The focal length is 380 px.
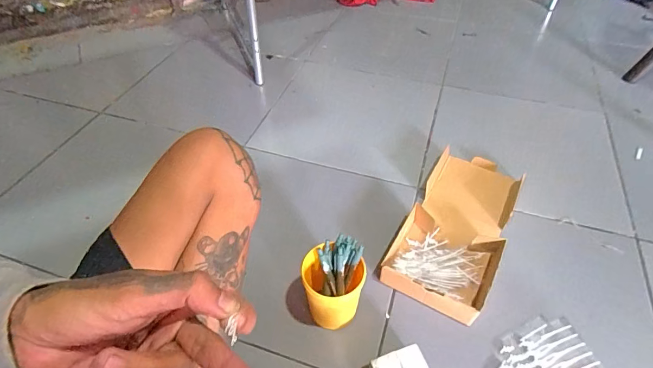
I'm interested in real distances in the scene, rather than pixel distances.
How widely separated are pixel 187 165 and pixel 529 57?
1.032 meters

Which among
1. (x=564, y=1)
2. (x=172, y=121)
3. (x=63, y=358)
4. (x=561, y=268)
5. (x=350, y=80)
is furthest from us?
(x=564, y=1)

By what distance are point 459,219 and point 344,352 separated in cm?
33.4

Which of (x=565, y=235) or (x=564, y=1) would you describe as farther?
(x=564, y=1)

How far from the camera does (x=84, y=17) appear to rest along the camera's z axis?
1156mm

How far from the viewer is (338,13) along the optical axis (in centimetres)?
131.8

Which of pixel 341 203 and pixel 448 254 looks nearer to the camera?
pixel 448 254

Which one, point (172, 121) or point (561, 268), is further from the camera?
point (172, 121)

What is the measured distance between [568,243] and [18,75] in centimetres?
139.6

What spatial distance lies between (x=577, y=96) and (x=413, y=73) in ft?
1.352

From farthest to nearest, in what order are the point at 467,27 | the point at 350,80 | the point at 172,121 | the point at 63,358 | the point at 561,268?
the point at 467,27
the point at 350,80
the point at 172,121
the point at 561,268
the point at 63,358

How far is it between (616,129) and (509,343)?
2.031 ft

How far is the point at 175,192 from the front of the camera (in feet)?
1.470

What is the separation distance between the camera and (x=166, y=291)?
225 millimetres

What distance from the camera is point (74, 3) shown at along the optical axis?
3.746 ft

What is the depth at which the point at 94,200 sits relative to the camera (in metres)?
0.866

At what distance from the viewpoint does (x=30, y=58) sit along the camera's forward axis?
43.21 inches

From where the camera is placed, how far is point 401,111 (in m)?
1.000

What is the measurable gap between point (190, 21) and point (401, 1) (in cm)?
73.0

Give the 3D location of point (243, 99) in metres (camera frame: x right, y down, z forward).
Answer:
(-0.225, -0.229, 1.045)

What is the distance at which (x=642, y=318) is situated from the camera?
59.4cm

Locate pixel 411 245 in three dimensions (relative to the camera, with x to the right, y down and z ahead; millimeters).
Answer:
(155, 111, 697)

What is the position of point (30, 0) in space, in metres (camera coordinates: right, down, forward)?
(-0.861, -0.534, 1.116)
